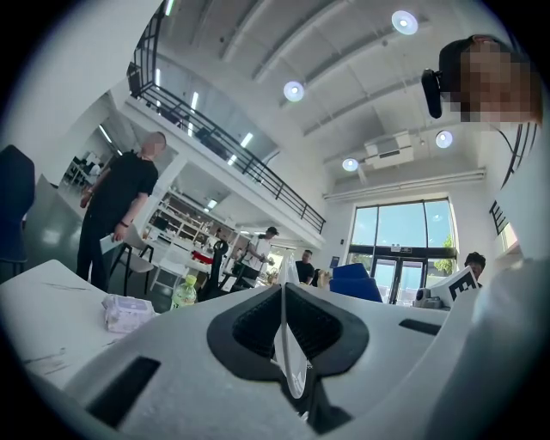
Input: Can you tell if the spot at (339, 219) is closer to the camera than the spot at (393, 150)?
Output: No
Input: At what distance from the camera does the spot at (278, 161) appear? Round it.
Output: 4.4 m, roughly.
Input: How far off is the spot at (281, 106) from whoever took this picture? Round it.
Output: Around 4.0 m.
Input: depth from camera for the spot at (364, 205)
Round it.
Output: 4.8 m, roughly.
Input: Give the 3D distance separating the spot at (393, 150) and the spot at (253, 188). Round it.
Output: Roughly 3.9 m in a straight line.
